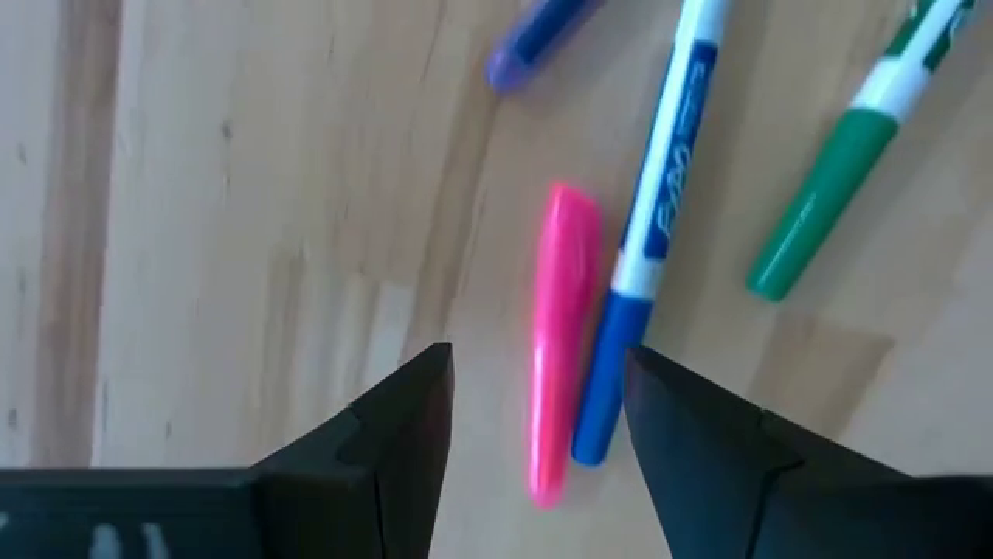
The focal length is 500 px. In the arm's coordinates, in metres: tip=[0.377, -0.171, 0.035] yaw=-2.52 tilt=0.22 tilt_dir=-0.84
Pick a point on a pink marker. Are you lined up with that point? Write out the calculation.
Pink marker: at (554, 336)
Where the gripper would land: (541, 346)
Error right in the image ≈ 0.004 m
Error up in the image ≈ 0.003 m
Image right, in the arm's axes = (cos(yaw), sin(yaw)) = (cos(-2.52), sin(-2.52)) = (-0.813, -0.582)
Image up, in the arm's axes = (-sin(yaw), cos(yaw)) = (0.582, -0.813)
Move = error right × image right + error up × image up = 0.004 × (-0.813, -0.582) + 0.003 × (0.582, -0.813) = (-0.002, -0.005) m
New position = tip + move = (0.377, -0.171) + (-0.002, -0.005) = (0.375, -0.176) m
Distance to move = √((-0.002)² + (-0.005)²) = 0.005 m
Lined up (within 0.02 m)? 0.005 < 0.02, so yes
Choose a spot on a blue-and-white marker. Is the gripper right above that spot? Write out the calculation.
Blue-and-white marker: at (652, 233)
Where the gripper would land: (541, 346)
Error right in the image ≈ 0.026 m
Error up in the image ≈ 0.029 m
Image right, in the arm's axes = (cos(yaw), sin(yaw)) = (cos(-2.52), sin(-2.52)) = (-0.813, -0.582)
Image up, in the arm's axes = (-sin(yaw), cos(yaw)) = (0.582, -0.813)
Move = error right × image right + error up × image up = 0.026 × (-0.813, -0.582) + 0.029 × (0.582, -0.813) = (-0.004, -0.039) m
New position = tip + move = (0.377, -0.171) + (-0.004, -0.039) = (0.373, -0.210) m
Distance to move = √((-0.004)² + (-0.039)²) = 0.039 m
Lined up (within 0.02 m)? 0.039 ≥ 0.02, so no
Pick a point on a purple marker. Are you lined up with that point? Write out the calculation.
Purple marker: at (534, 38)
Where the gripper would land: (541, 346)
Error right in the image ≈ -0.002 m
Error up in the image ≈ 0.075 m
Image right, in the arm's axes = (cos(yaw), sin(yaw)) = (cos(-2.52), sin(-2.52)) = (-0.813, -0.582)
Image up, in the arm's axes = (-sin(yaw), cos(yaw)) = (0.582, -0.813)
Move = error right × image right + error up × image up = -0.002 × (-0.813, -0.582) + 0.075 × (0.582, -0.813) = (0.045, -0.060) m
New position = tip + move = (0.377, -0.171) + (0.045, -0.060) = (0.422, -0.231) m
Distance to move = √(0.045² + (-0.060)²) = 0.075 m
Lined up (within 0.02 m)? 0.075 ≥ 0.02, so no
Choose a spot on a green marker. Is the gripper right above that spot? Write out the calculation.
Green marker: at (846, 196)
Where the gripper would land: (541, 346)
Error right in the image ≈ 0.070 m
Error up in the image ≈ 0.038 m
Image right, in the arm's axes = (cos(yaw), sin(yaw)) = (cos(-2.52), sin(-2.52)) = (-0.813, -0.582)
Image up, in the arm's axes = (-sin(yaw), cos(yaw)) = (0.582, -0.813)
Move = error right × image right + error up × image up = 0.070 × (-0.813, -0.582) + 0.038 × (0.582, -0.813) = (-0.035, -0.072) m
New position = tip + move = (0.377, -0.171) + (-0.035, -0.072) = (0.342, -0.243) m
Distance to move = √((-0.035)² + (-0.072)²) = 0.080 m
Lined up (within 0.02 m)? 0.080 ≥ 0.02, so no
